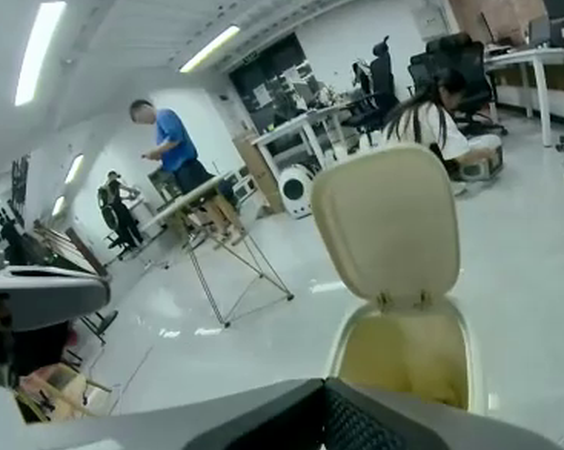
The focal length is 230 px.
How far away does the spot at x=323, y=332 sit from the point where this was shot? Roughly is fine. The spot at x=323, y=332 sits about 3 ft away.
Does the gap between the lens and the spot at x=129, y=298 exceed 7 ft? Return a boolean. true
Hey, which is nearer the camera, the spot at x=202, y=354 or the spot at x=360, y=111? The nearer one is the spot at x=202, y=354.
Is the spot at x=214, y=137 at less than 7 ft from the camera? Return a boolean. false
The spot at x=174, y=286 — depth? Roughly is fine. 7 ft, roughly.
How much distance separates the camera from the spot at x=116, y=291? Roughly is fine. 11 ft, roughly.
